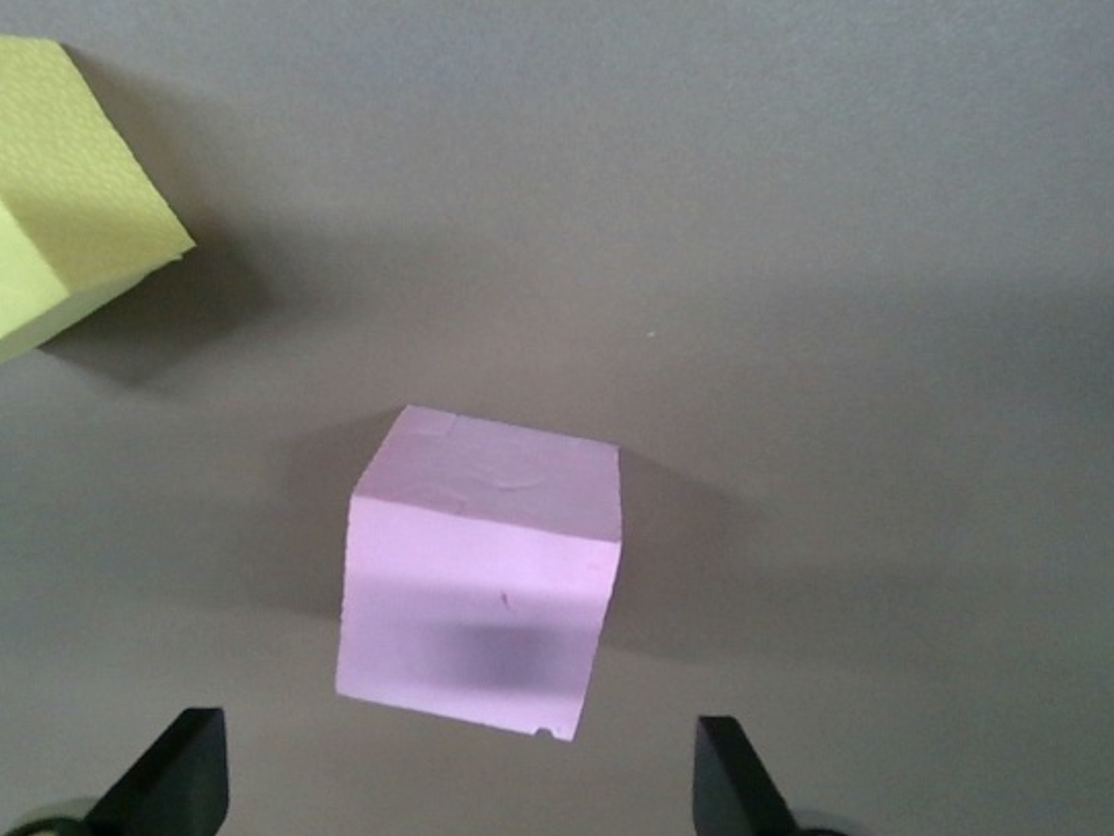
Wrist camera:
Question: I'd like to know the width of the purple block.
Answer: 2.3 inches

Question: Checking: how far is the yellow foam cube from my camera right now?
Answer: 6.2 inches

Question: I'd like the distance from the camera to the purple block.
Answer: 6.9 inches

